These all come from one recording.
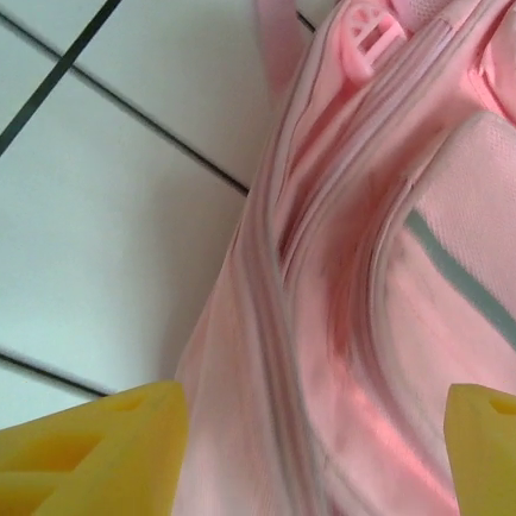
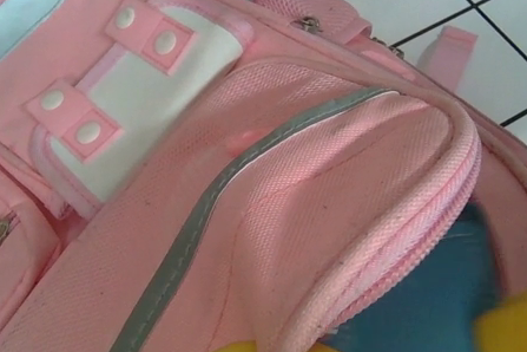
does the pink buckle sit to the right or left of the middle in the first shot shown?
Right.
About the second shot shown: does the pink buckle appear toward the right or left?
Left.
